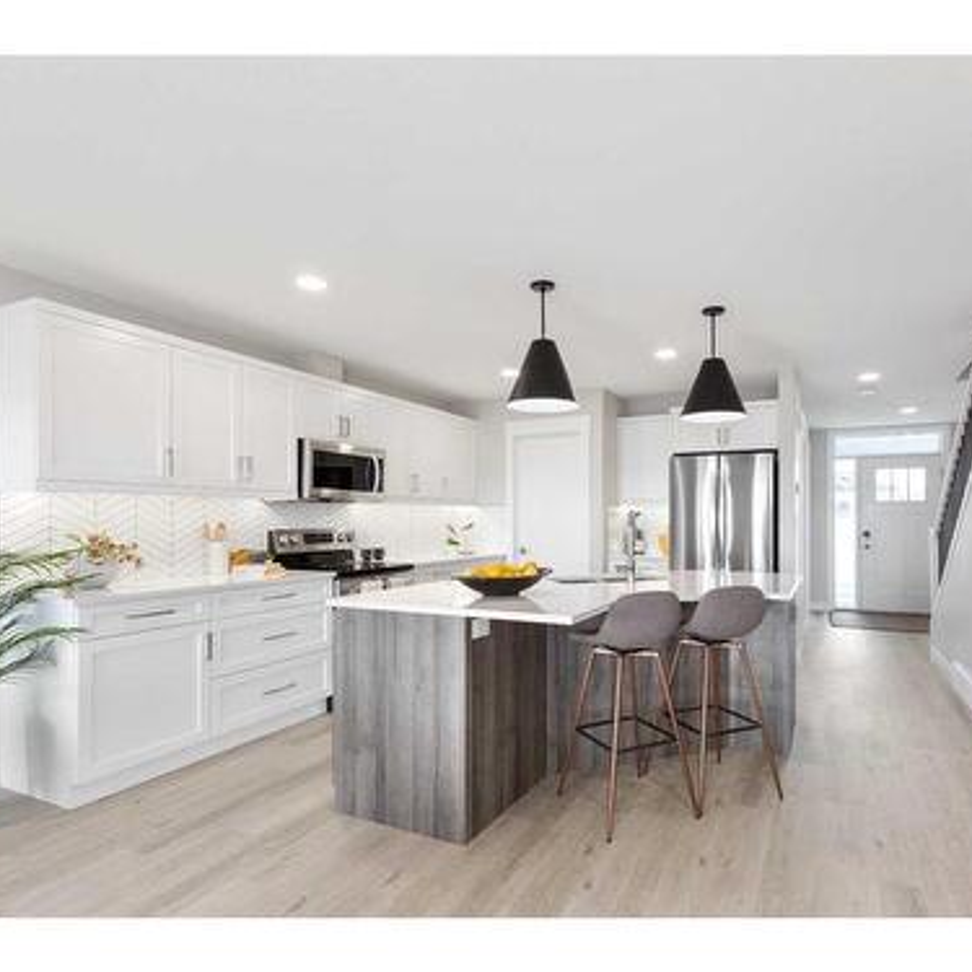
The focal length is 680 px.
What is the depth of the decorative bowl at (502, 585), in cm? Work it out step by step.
Endpoints: (459, 581), (547, 574)
Real size ≈ 37.6 cm
Apparent size = √((547 − 459)² + (581 − 574)²) = 88 px
Distance = focal length × real size ÷ apparent size = 680 × 37.6 ÷ 88 = 290.5 cm
